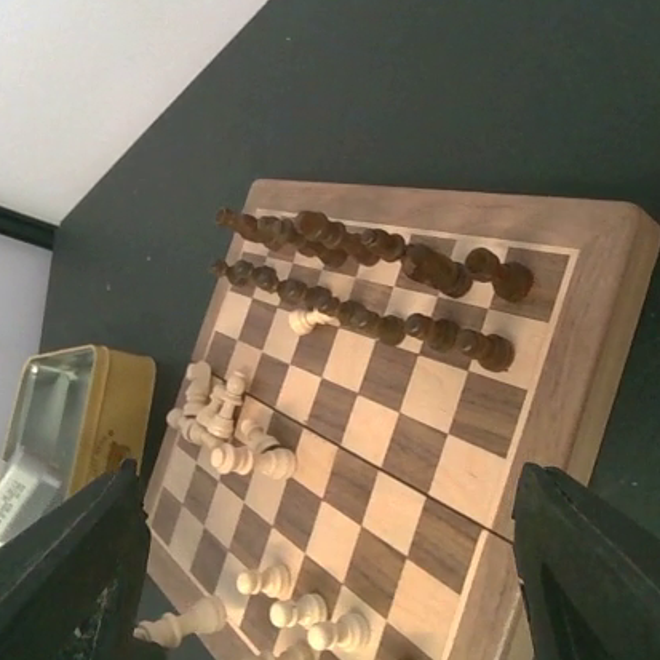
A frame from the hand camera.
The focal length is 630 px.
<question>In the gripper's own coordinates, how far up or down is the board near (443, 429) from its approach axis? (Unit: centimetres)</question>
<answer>Down 10.9 cm.</answer>
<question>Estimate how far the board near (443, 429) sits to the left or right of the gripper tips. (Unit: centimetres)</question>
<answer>Right 5.4 cm.</answer>
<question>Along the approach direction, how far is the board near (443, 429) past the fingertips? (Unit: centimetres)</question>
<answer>About 15.6 cm.</answer>
